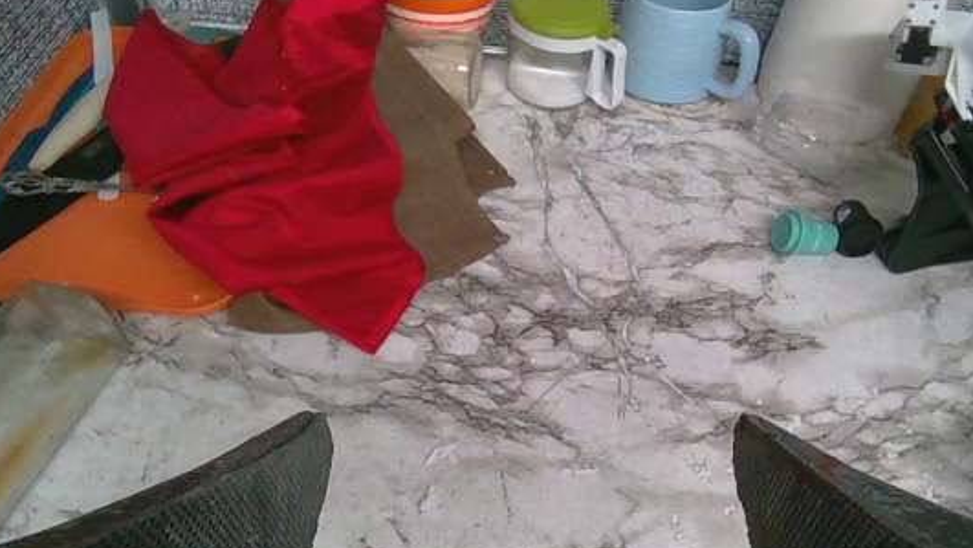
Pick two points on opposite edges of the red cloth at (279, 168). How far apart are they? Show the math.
Physical size ≈ 16.4 cm
Edges: (159, 186), (399, 152)
Apparent size = sqrt((399 - 159)^2 + (186 - 152)^2) = 242 px
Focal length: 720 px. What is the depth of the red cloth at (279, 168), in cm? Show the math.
Depth = focal length * physical size / apparent size = 720 * 16.4 / 242 = 48.8 cm
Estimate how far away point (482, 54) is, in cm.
62.2
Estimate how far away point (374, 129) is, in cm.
52.8
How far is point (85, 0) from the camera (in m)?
0.622
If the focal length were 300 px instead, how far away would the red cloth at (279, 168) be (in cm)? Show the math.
Depth = focal length * physical size / apparent size = 300 * 16.4 / 242 = 20.3 cm
